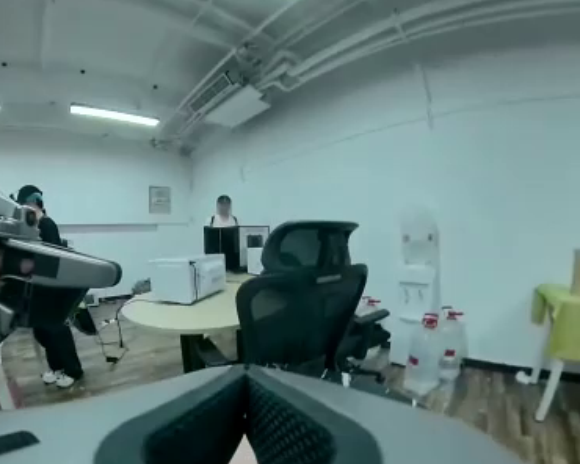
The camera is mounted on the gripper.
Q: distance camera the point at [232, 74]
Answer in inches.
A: Around 98.5 inches.
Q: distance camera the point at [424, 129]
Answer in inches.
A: Around 77.8 inches.
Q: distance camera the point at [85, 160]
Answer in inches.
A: Around 130.4 inches.
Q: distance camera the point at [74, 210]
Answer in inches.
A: Around 124.5 inches.
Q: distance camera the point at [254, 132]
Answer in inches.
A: Around 136.4 inches.
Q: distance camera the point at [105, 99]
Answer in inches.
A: Around 106.9 inches.
